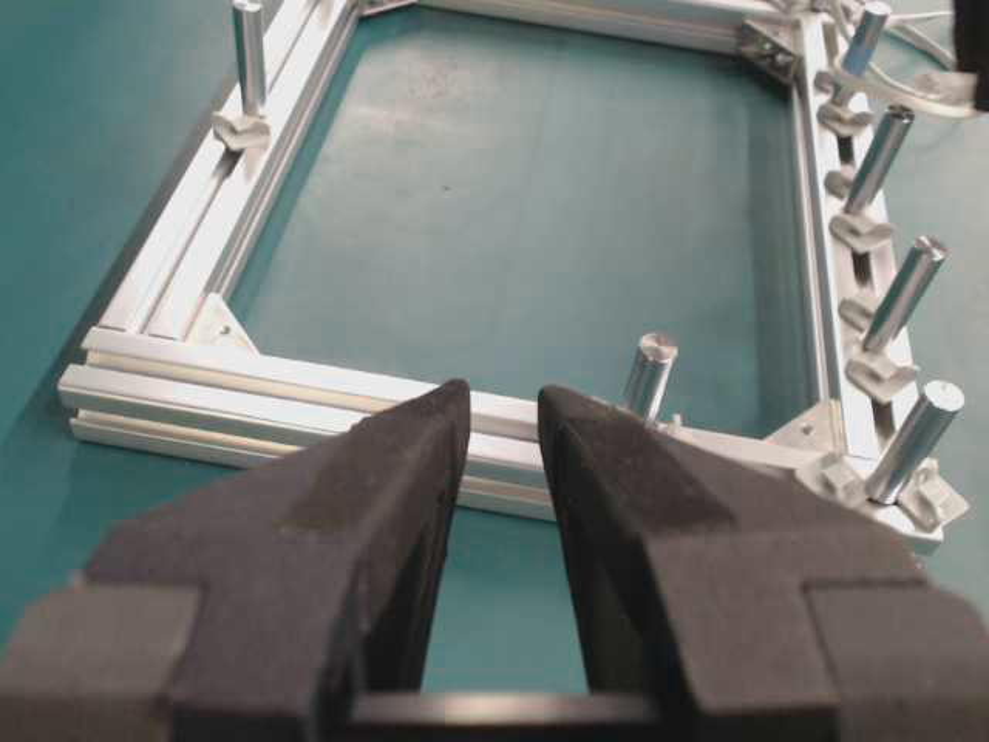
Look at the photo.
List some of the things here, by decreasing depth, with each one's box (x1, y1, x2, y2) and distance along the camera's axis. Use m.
silver metal peg: [833, 2, 892, 107], 0.466 m
silver metal peg: [232, 0, 267, 116], 0.422 m
silver metal peg: [844, 105, 915, 215], 0.397 m
silver aluminum frame: [59, 0, 918, 519], 0.353 m
silver metal peg: [862, 237, 947, 352], 0.344 m
silver metal peg: [623, 332, 678, 425], 0.321 m
silver metal peg: [865, 380, 964, 504], 0.302 m

